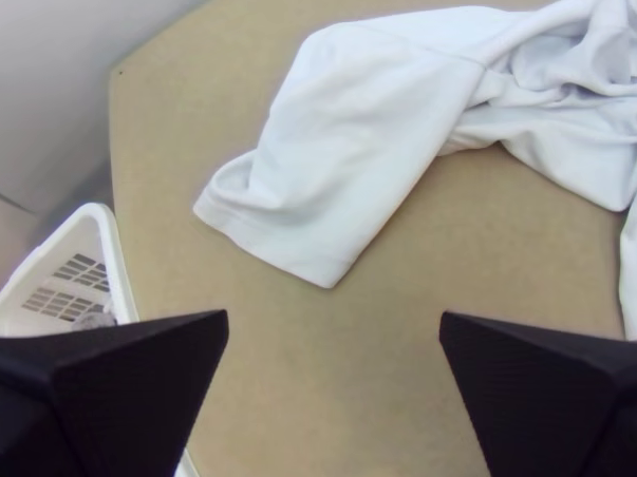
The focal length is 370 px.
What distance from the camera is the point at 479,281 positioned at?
241 millimetres

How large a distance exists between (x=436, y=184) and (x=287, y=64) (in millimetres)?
198

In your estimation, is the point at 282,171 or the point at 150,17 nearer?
the point at 282,171

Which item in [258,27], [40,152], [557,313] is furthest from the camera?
[40,152]

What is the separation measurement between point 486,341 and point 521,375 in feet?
0.053

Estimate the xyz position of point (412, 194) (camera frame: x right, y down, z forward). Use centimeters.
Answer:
(7.2, -3.3, 27.1)

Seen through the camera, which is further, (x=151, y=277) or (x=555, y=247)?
(x=151, y=277)

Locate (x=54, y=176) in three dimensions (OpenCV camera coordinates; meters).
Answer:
(-0.537, -0.120, 0.590)

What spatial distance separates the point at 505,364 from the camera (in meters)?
0.071

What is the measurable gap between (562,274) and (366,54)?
220 millimetres

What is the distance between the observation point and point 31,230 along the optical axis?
674mm

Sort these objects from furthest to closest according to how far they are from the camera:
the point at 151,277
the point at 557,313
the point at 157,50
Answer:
the point at 157,50
the point at 151,277
the point at 557,313

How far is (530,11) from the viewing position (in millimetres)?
281

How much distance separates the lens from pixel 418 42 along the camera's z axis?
0.806ft

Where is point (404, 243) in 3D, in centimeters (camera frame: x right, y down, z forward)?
(6.3, 0.4, 26.3)

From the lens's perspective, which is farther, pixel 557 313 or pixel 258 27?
pixel 258 27

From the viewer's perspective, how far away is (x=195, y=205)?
12.37 inches

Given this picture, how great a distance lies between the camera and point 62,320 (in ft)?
1.698

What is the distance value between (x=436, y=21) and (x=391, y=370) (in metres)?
0.293

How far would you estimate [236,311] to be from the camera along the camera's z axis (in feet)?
0.944

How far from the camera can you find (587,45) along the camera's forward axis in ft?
0.612

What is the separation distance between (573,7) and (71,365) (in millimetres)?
367

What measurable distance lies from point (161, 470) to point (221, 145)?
0.313 meters
